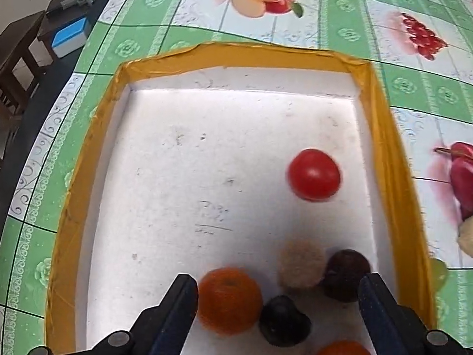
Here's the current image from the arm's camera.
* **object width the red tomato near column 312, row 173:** 31 millimeters
